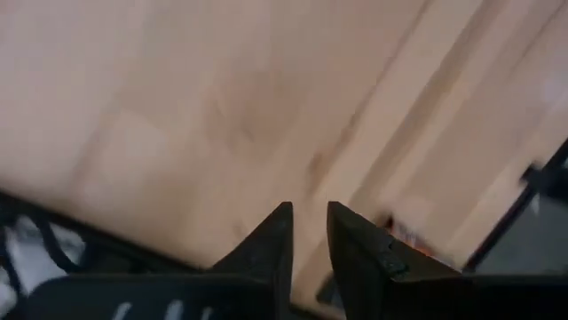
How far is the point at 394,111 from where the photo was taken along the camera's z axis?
0.280 m

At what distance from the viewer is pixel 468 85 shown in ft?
0.928

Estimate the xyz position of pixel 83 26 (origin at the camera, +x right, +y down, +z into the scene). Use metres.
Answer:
(-0.159, -0.107, 0.223)

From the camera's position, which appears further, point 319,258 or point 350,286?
point 319,258

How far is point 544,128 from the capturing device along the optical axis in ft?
1.020

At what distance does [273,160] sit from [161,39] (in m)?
0.140

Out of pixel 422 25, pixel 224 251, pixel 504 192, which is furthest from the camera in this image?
pixel 504 192

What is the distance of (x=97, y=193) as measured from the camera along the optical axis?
26.4 centimetres

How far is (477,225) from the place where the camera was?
0.339 metres

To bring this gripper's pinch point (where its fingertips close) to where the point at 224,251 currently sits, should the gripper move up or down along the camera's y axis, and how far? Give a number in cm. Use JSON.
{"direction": "down", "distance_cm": 7.4}

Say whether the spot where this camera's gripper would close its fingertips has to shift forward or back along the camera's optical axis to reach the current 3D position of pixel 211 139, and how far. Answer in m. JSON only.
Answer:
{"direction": "forward", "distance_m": 0.154}

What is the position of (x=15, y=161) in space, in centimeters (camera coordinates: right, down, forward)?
(-23.3, -0.1, 24.5)

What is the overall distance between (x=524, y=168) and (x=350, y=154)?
21.0cm

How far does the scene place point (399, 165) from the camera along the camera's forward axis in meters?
0.300

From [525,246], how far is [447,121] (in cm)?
21.3

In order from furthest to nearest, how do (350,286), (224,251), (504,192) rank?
(504,192) → (224,251) → (350,286)

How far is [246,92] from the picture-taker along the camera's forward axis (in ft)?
0.838

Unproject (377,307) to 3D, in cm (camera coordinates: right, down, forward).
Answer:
(2.0, 3.1, 6.2)

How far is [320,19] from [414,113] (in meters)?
0.128

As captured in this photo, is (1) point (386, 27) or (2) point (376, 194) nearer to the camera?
(1) point (386, 27)

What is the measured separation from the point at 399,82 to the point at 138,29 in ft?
0.765

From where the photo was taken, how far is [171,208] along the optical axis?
0.913 ft

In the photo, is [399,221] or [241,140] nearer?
[241,140]

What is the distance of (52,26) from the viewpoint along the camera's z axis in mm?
220

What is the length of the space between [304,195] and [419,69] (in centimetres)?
16.3

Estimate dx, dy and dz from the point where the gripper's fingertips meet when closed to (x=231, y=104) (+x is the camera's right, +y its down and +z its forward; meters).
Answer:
(-0.059, -0.071, 0.147)

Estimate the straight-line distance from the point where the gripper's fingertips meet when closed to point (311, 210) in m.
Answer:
0.195
